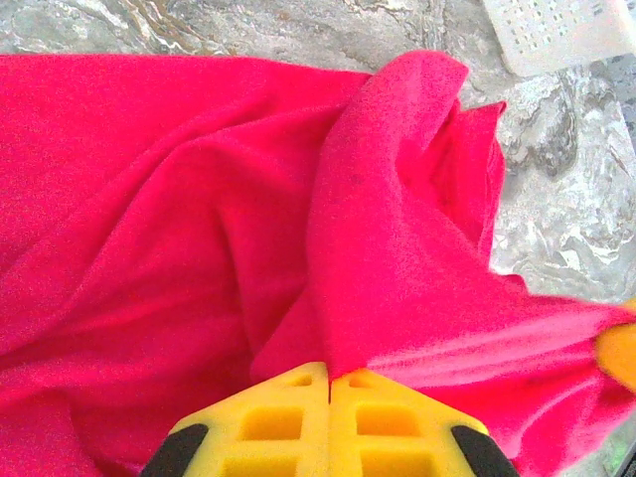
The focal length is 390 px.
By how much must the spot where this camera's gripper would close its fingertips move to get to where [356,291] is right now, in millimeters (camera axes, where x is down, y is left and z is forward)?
(-20, -8, 20)

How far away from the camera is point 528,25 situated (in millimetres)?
323

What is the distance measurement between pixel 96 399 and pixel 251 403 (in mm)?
110

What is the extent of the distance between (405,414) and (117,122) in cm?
18.2

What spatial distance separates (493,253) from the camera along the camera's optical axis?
0.319 m

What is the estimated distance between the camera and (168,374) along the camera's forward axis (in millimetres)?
158

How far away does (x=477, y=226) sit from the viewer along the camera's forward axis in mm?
255

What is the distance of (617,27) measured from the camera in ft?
0.882

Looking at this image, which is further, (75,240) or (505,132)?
(505,132)

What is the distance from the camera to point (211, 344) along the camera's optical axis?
168 mm

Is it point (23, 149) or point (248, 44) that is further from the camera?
point (248, 44)

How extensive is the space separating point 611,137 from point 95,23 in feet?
1.779

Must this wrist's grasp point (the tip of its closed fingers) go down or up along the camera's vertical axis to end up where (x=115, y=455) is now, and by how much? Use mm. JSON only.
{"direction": "down", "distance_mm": 46}

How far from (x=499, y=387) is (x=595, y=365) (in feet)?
0.150

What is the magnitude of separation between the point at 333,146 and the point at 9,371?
0.147 m

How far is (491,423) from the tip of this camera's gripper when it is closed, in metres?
0.079

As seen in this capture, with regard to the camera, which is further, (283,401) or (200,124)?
(200,124)

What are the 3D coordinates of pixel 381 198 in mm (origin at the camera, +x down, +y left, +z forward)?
(-15, -21, 140)

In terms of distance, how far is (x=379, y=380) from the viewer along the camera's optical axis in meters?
0.079

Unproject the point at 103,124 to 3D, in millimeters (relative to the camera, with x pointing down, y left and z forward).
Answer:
(-53, 102, 180)

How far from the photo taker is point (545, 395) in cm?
14.6

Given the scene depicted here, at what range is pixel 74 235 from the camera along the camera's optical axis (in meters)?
0.155

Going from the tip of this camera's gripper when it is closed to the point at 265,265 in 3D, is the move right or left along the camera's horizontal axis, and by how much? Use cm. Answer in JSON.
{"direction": "left", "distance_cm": 2.8}

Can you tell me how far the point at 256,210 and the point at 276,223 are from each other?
1.1 centimetres

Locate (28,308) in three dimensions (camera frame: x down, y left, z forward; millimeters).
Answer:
(26, 109, 142)

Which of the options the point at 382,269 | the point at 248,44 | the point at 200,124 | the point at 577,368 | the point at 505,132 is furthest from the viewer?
the point at 505,132

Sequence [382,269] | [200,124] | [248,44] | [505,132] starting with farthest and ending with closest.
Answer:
[505,132] > [248,44] > [200,124] > [382,269]
